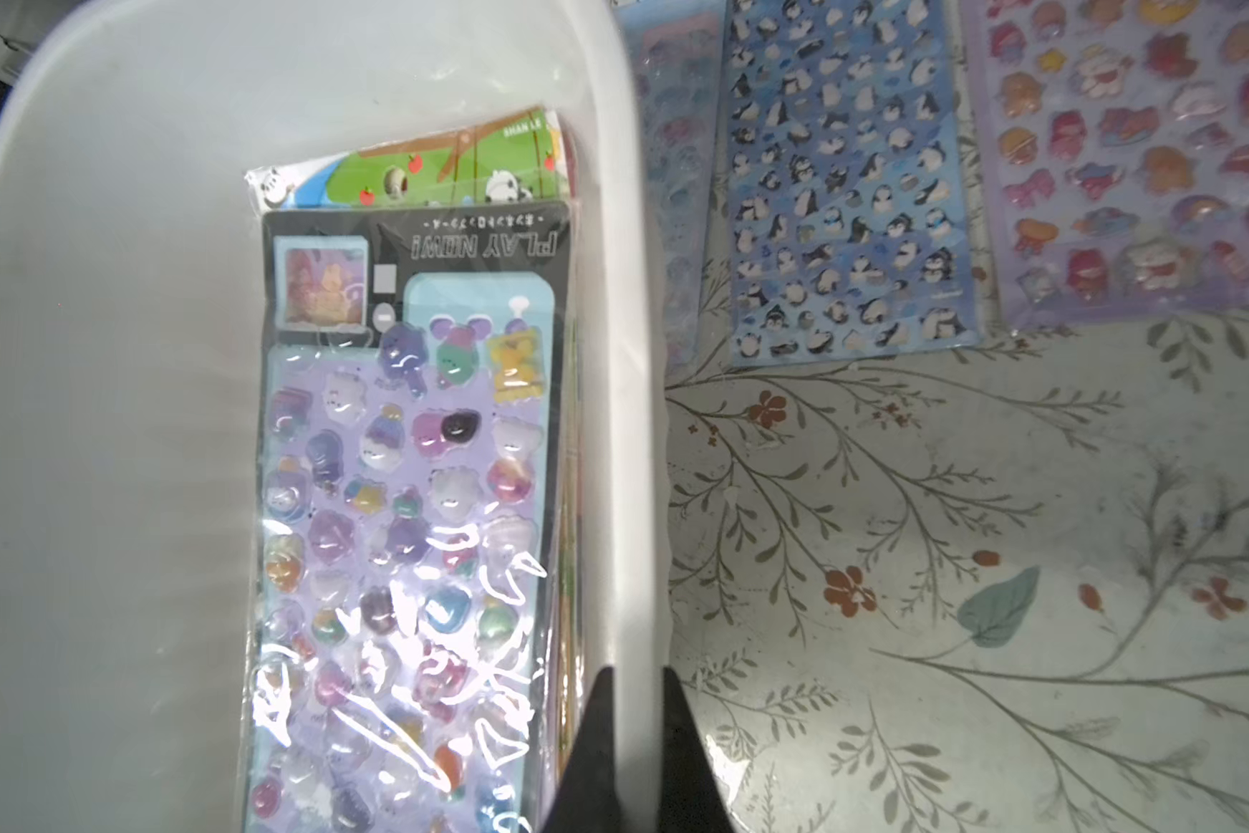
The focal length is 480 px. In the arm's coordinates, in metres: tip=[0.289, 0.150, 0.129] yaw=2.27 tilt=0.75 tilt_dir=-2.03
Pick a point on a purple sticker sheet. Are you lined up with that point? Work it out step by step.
Purple sticker sheet: pixel (1163, 189)
Spot straight below the gripper: (645, 696)
Error right in the image ≈ 0.159 m
Error up in the image ≈ 0.144 m
Image right, in the arm's axes = (cos(yaw), sin(yaw)) = (cos(2.27), sin(2.27)) = (-0.644, 0.765)
Image up, in the arm's axes = (-sin(yaw), cos(yaw)) = (-0.765, -0.644)
Move = error right × image right + error up × image up = 0.159 × (-0.644, 0.765) + 0.144 × (-0.765, -0.644) = (-0.213, 0.029) m
Goal = tip + move = (0.289, 0.150) + (-0.213, 0.029) = (0.076, 0.179) m
Distance to move = √((-0.213)² + 0.029²) = 0.215 m
Lined up (within 0.02 m)? 0.215 ≥ 0.02, so no
